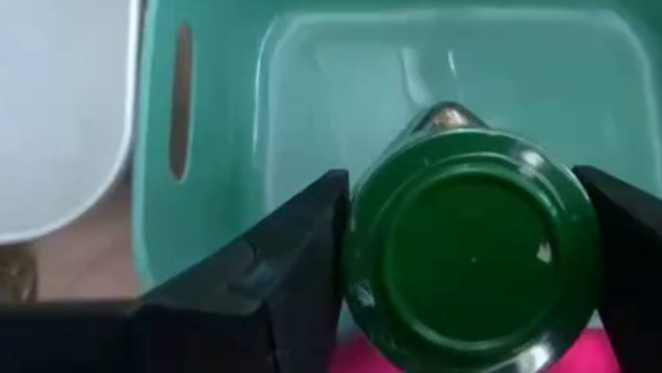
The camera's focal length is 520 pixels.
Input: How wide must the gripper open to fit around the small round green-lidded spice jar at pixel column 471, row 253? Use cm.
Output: 4.5 centimeters
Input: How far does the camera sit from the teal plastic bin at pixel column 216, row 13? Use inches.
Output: 7.0 inches
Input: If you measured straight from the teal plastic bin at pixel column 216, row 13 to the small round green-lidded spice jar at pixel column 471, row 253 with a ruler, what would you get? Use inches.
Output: 5.2 inches
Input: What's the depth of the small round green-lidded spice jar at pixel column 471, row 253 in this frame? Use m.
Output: 0.087 meters
